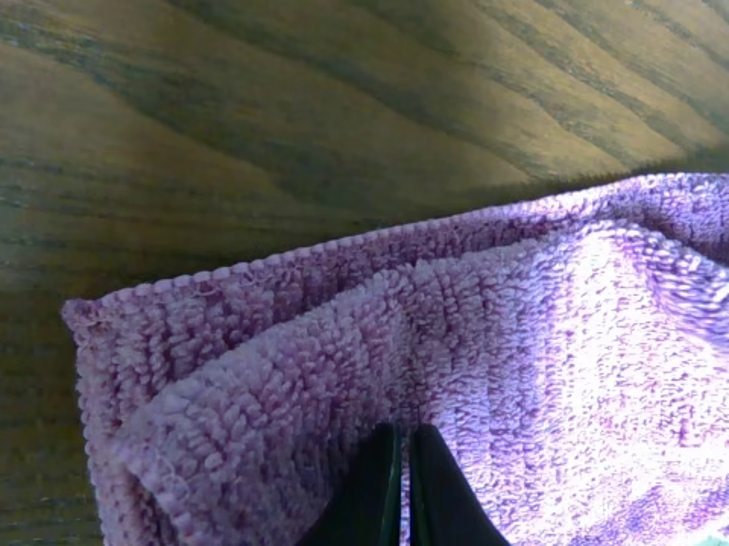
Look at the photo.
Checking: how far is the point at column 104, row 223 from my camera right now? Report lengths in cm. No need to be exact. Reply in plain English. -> Looking through the camera, the point at column 104, row 223 is about 8cm away.
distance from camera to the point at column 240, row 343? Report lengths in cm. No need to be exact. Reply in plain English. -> The camera depth at the point at column 240, row 343 is 9cm.
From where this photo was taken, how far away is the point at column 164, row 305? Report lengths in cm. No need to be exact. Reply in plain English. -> The distance from the camera to the point at column 164, row 305 is 8cm.
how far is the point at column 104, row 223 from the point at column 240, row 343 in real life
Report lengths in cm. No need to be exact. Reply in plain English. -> Taking depth into account, the point at column 240, row 343 and the point at column 104, row 223 are 3cm apart.
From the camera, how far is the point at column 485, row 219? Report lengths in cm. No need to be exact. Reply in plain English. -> In this image, the depth of the point at column 485, row 219 is roughly 11cm.
